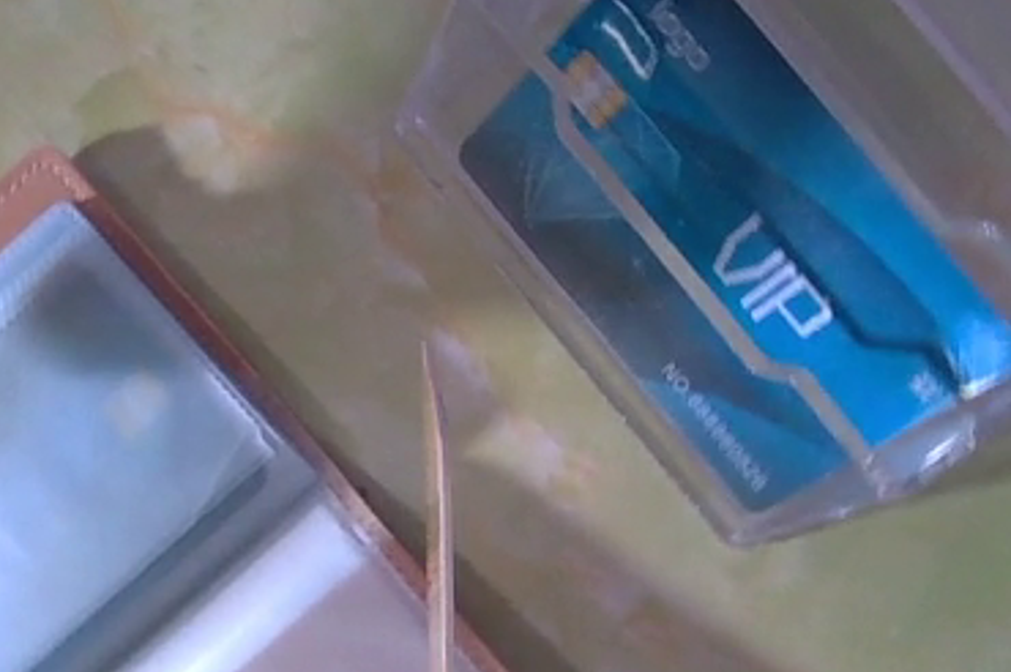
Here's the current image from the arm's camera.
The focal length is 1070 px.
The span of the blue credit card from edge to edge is 0.053m.
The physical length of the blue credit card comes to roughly 0.082m.
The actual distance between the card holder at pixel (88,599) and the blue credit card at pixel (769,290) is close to 0.129m.
